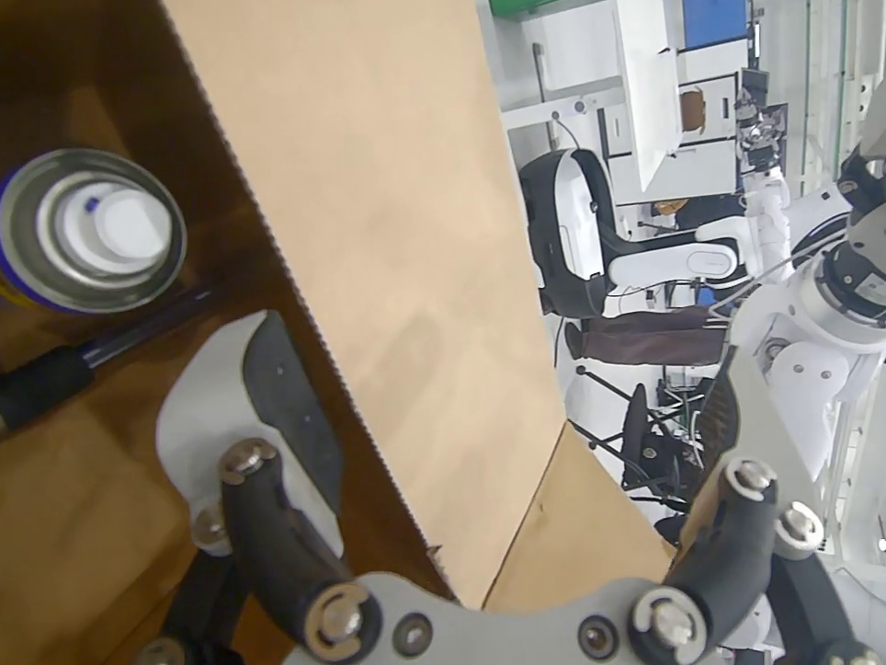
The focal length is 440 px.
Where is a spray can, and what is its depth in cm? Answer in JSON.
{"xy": [76, 230], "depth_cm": 9.9}
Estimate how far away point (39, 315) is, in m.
0.163
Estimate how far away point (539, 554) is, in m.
0.206
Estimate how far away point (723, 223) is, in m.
1.734
